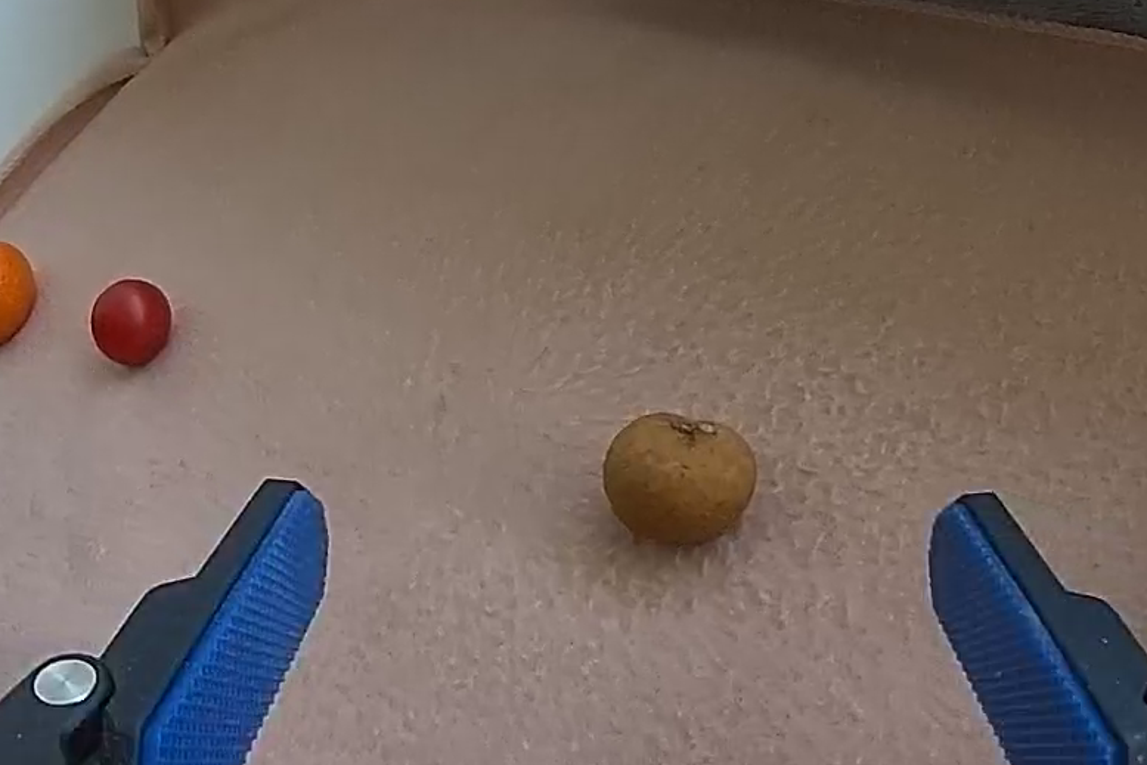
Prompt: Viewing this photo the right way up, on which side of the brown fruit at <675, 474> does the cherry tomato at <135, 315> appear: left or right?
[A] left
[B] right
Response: A

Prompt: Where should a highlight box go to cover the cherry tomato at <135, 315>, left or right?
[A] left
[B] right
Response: A

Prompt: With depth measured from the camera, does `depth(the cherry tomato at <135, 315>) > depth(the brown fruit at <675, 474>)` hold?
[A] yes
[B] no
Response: A

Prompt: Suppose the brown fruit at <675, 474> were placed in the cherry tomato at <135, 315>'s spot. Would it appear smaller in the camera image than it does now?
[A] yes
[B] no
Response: A

